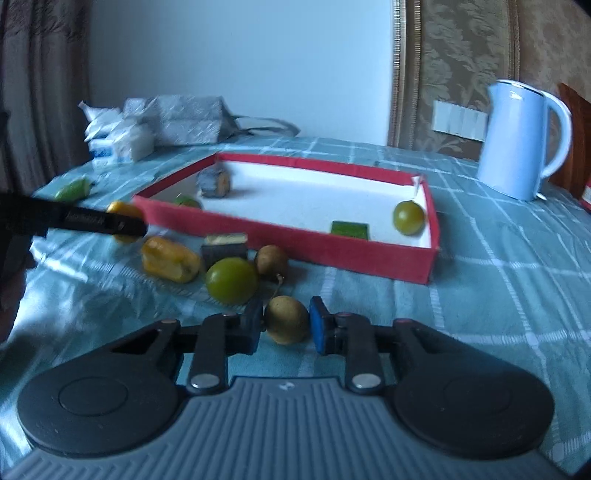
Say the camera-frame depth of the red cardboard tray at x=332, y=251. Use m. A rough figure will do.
The depth is 0.22 m.
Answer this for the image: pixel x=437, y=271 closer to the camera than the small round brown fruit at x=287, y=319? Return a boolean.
False
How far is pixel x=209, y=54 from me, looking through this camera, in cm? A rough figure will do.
Its depth is about 75 cm.
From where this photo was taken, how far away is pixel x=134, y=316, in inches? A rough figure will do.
I'd estimate 7 in.
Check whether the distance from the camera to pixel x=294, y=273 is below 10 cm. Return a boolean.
False
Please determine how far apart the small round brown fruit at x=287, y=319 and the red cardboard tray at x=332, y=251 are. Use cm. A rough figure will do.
roughly 10 cm
